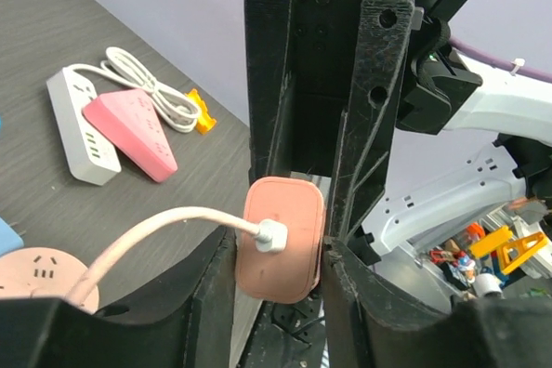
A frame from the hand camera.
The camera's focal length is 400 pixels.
> To slide the pink power strip at (120, 114) to the nearest side edge of the photo, which way should it move, right or left?
Left
> Because of the pink power strip at (120, 114), which side of the frame is the safe lane, right or left?
Right
